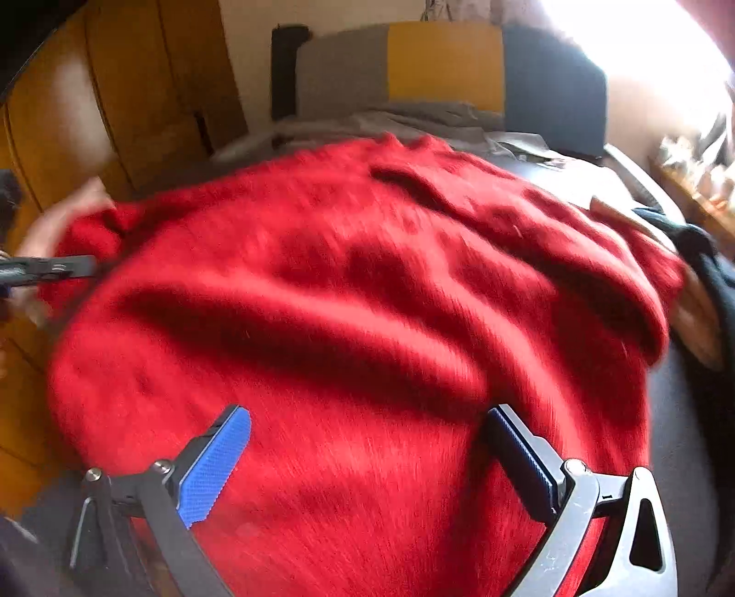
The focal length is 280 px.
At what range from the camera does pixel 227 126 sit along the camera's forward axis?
106.0 cm

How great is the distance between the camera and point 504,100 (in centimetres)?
58.8

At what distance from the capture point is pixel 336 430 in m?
0.110

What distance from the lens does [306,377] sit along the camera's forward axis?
0.410 feet

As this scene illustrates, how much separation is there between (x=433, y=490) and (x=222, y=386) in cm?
10.8

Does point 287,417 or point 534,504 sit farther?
point 287,417

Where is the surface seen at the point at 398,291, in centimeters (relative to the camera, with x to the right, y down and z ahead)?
(1.6, -1.3, 13.7)

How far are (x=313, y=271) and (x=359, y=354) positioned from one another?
5.9cm

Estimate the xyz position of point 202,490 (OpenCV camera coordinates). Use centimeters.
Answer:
(-5.0, 5.2, 6.3)

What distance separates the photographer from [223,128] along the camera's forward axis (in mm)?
1040

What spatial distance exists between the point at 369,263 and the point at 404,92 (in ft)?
3.002

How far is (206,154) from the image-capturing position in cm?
101.2

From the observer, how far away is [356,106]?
2.615 feet

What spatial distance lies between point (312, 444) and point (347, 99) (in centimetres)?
109.0

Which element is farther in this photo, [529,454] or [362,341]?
[362,341]

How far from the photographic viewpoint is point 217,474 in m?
0.075

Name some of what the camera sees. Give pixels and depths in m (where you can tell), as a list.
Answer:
- pale cloth (64, 220)
- red sweater (367, 285): 0.144 m
- grey garment (413, 122): 0.712 m
